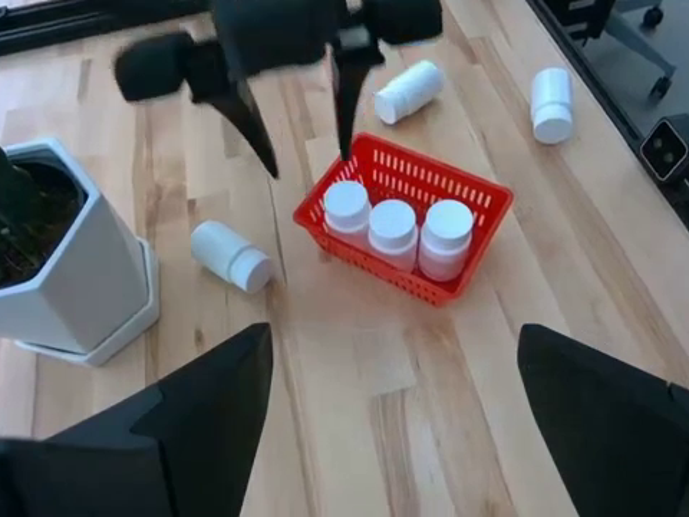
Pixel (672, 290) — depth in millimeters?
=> 382 millimetres
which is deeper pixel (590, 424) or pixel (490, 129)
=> Pixel (490, 129)
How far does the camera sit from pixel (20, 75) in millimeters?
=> 614 millimetres
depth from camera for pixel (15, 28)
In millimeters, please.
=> 651 millimetres
